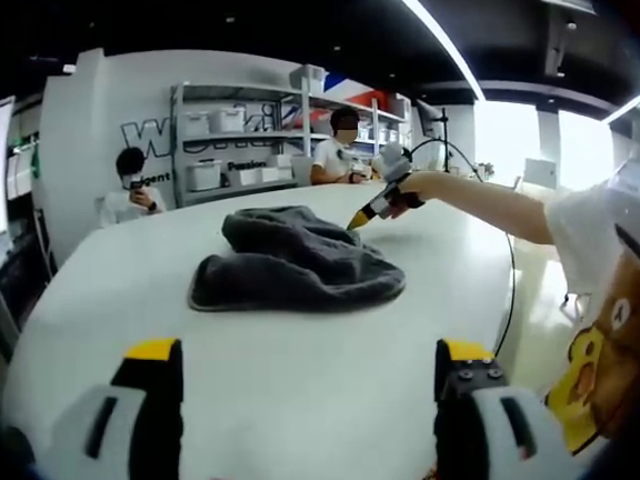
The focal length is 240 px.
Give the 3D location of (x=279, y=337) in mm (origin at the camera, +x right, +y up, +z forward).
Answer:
(-41, -98, 220)

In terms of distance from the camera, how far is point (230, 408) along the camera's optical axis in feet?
0.443

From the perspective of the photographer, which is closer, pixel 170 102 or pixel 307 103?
pixel 170 102

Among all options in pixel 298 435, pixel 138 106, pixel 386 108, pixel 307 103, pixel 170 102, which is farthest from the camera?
pixel 386 108

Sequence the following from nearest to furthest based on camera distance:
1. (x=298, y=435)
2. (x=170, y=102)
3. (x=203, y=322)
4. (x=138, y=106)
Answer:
(x=298, y=435) → (x=203, y=322) → (x=138, y=106) → (x=170, y=102)

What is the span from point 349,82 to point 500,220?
4864mm

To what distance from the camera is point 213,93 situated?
2081mm

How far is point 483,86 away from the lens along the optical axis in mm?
3431

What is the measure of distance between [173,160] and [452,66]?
16.692 ft

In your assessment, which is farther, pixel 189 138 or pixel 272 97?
pixel 272 97

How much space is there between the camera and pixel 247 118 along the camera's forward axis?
2.759 m

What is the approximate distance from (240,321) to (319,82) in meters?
3.336

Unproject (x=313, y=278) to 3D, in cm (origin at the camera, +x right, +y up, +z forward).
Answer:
(-0.7, -4.5, 27.3)

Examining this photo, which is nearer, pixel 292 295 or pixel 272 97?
pixel 292 295

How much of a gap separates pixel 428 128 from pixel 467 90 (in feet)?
14.099

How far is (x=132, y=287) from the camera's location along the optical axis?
293mm

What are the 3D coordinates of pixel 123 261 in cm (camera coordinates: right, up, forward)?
(-44.3, -5.2, 39.0)

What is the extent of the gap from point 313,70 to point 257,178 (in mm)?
1733

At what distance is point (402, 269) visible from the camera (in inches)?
13.88

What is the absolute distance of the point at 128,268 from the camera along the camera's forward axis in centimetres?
35.8

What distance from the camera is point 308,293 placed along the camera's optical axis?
268 millimetres

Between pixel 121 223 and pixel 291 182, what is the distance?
6.830 ft

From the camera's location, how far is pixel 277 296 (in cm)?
27.3
